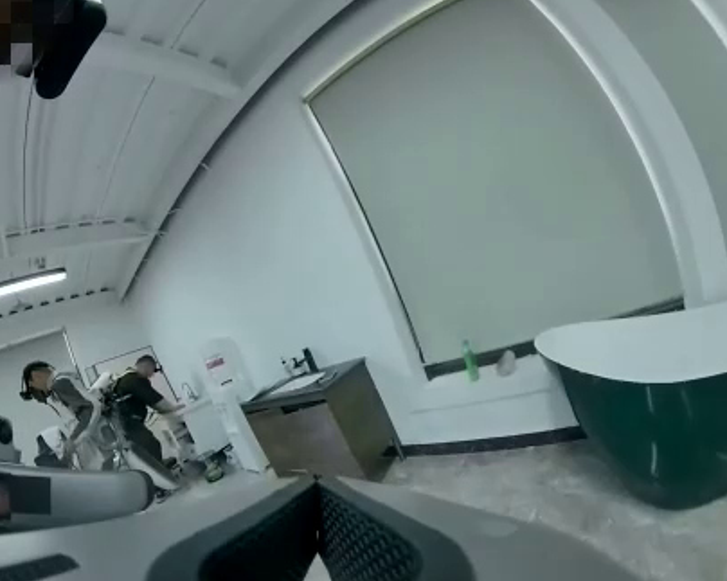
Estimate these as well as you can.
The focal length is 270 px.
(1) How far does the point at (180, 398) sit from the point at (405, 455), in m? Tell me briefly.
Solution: The point at (405, 455) and the point at (180, 398) are 3.503m apart.
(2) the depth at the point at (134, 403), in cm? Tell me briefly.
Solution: The point at (134, 403) has a depth from the camera of 205.9cm.
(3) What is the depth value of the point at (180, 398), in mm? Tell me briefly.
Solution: From the viewpoint of this photo, the point at (180, 398) is 3282mm away.
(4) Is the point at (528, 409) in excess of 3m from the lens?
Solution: No
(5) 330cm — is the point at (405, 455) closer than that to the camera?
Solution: Yes
